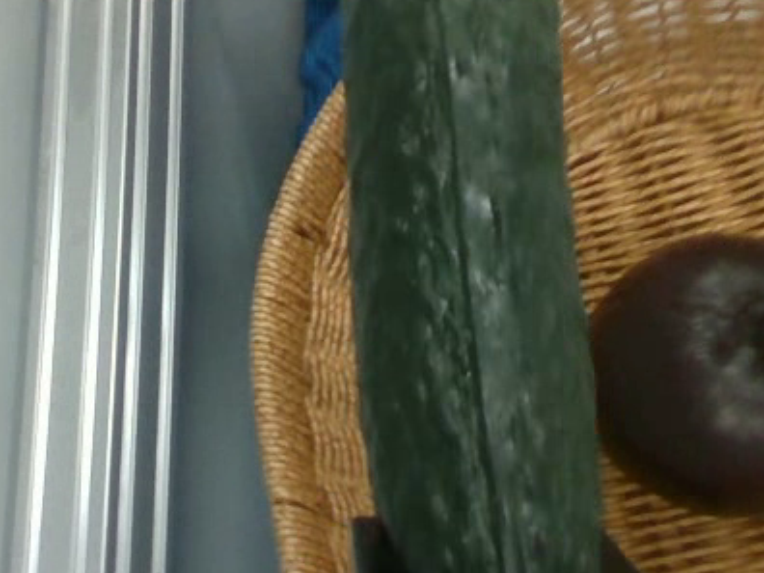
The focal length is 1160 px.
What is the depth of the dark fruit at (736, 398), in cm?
33.0
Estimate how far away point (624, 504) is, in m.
0.382
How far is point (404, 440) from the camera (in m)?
0.151
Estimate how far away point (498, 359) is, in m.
0.148
